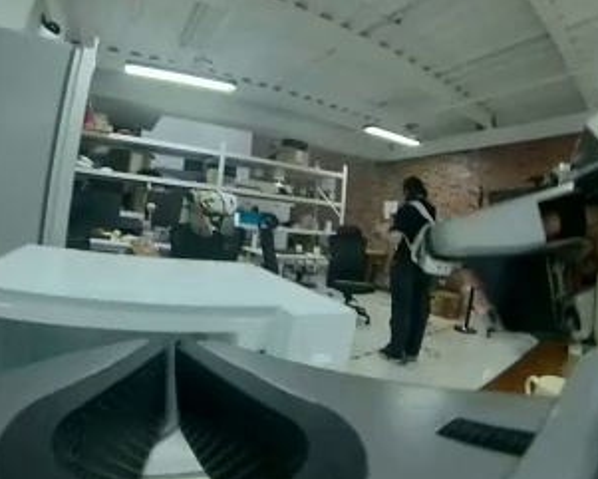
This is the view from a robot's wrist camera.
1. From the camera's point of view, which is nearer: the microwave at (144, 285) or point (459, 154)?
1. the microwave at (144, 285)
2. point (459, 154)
1
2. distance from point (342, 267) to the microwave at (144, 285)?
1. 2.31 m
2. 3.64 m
2
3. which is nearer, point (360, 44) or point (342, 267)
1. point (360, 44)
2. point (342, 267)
1
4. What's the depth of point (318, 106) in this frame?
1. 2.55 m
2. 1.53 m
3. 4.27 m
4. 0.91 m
3
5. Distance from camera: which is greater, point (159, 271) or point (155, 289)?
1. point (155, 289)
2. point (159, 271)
2
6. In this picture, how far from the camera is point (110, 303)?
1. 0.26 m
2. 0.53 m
1
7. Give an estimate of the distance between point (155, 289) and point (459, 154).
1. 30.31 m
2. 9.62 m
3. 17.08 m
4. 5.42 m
4
